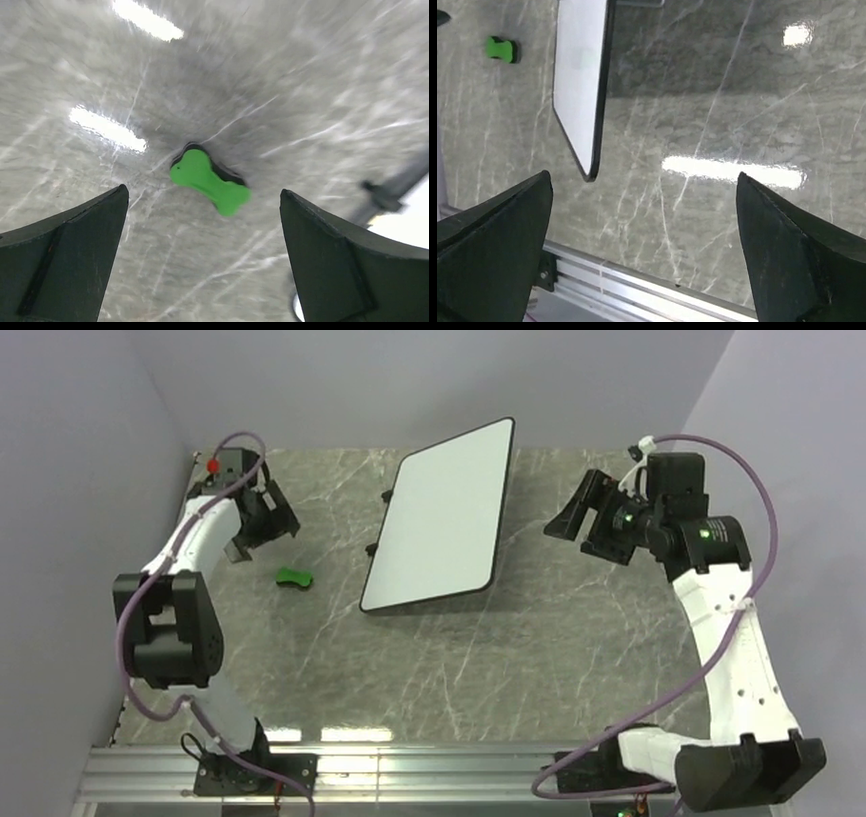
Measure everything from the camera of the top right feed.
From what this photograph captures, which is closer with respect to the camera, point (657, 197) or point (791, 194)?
point (791, 194)

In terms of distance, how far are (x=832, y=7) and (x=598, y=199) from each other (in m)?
0.396

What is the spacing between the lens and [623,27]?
47.9 cm

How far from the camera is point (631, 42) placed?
47.6 centimetres

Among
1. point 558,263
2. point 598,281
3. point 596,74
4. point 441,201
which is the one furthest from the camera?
point 441,201

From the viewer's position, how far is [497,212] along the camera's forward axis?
4.07 inches

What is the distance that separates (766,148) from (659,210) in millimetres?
173

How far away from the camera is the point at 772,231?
0.101 metres

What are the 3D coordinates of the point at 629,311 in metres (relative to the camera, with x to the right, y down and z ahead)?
(-0.033, 0.226, 0.576)

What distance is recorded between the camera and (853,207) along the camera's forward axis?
1.202ft

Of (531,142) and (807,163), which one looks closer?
(807,163)

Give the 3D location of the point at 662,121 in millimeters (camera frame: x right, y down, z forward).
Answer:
(13, -51, 474)

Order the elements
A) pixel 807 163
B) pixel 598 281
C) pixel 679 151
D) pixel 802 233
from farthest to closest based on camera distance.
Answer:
1. pixel 598 281
2. pixel 679 151
3. pixel 807 163
4. pixel 802 233

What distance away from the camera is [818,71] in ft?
1.171

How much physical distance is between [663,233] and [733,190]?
12.3 cm

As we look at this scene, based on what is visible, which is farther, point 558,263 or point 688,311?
point 558,263

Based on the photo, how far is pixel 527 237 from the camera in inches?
4.91

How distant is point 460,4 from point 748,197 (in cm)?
74.3

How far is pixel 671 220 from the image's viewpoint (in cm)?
49.7

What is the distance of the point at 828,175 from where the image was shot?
1.223 ft

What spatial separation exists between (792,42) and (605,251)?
398mm

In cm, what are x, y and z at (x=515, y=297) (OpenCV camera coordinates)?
(-4.1, 4.1, 11.5)

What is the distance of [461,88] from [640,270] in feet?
1.652
